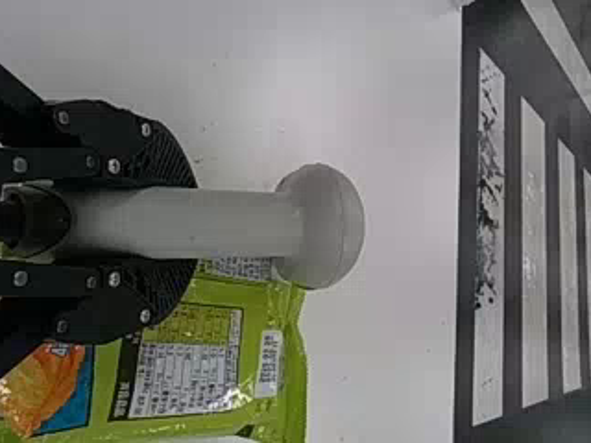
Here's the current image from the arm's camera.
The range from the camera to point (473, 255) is 2.2 metres.
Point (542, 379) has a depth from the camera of 2.8 metres.
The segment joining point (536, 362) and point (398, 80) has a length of 3.1 metres.
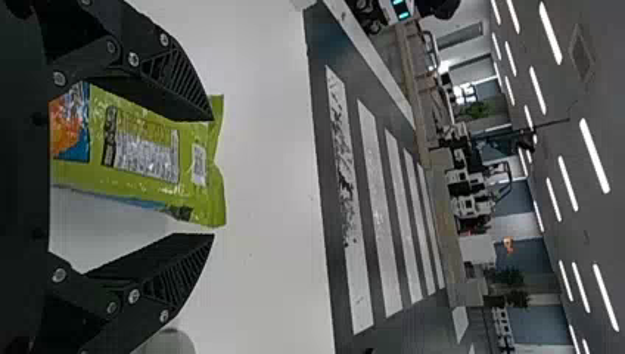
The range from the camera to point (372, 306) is 2.7 metres.
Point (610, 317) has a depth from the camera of 6.4 metres.
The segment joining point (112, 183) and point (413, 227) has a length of 4.7 metres.
